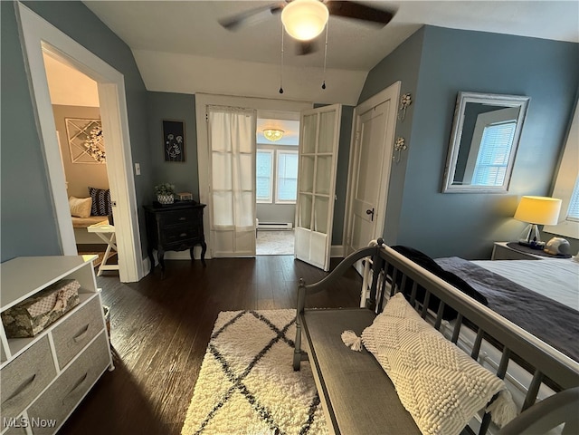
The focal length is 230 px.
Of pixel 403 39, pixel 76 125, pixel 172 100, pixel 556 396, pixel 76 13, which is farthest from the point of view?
pixel 76 125

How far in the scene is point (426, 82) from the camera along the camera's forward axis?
196 cm

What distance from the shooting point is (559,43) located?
2.07 m

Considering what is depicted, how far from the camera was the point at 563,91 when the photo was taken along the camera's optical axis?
7.15ft

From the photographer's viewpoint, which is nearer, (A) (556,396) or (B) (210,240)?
(A) (556,396)

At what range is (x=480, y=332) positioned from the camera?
2.91 feet

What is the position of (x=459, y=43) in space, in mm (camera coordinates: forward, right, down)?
(1934, 1434, -1473)

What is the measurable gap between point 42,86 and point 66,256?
1.04 m

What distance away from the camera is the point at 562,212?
7.57ft

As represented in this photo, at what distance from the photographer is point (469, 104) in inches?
79.9

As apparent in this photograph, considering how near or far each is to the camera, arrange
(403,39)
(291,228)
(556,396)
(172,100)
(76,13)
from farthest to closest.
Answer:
1. (291,228)
2. (172,100)
3. (403,39)
4. (76,13)
5. (556,396)

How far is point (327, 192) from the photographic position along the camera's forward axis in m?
3.05

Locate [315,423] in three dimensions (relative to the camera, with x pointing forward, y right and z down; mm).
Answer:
(1229, 139, 1106)

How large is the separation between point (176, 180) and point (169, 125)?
2.33 feet

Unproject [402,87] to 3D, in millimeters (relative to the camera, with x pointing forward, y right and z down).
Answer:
(2156, 1062, -1224)

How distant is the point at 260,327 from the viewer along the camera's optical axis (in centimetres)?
195

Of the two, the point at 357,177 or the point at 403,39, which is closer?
the point at 403,39

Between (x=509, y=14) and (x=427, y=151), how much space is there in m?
1.07

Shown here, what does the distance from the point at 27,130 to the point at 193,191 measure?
75.1 inches

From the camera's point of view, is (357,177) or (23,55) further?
(357,177)

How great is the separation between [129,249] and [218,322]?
137cm

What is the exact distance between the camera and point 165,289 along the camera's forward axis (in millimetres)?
2498

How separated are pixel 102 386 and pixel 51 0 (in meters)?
2.46
